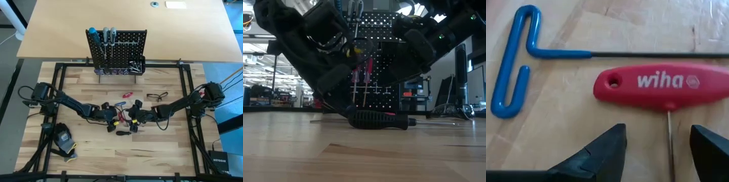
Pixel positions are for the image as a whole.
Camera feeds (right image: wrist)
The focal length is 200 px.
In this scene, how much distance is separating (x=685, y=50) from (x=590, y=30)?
6.4 cm

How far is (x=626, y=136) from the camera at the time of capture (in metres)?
0.109

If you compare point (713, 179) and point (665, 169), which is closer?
point (713, 179)

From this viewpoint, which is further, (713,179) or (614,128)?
(614,128)

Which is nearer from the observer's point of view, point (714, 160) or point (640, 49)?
point (714, 160)

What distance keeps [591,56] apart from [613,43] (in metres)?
0.017

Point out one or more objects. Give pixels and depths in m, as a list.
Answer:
- red T-handle key (666, 86): 0.102 m
- blue T-shaped key (507, 60): 0.130 m

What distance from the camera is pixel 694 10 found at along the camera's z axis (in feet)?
0.452

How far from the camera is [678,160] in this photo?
0.102 m

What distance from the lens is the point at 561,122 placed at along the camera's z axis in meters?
0.116

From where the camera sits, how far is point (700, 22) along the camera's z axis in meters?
0.133

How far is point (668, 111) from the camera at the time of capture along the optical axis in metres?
0.107

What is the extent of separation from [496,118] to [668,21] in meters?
0.122

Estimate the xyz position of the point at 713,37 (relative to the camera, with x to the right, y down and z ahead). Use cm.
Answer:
(7.1, -3.6, 12.8)

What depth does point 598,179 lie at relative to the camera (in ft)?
0.209

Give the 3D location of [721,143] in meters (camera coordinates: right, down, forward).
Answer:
(0.044, 0.021, 0.073)

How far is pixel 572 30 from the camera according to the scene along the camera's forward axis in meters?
0.139

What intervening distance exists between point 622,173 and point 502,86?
83mm
